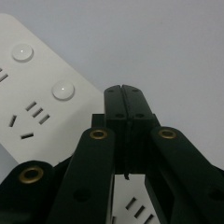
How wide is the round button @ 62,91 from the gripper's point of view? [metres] 0.015 metres.
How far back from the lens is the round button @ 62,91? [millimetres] 135 millimetres.
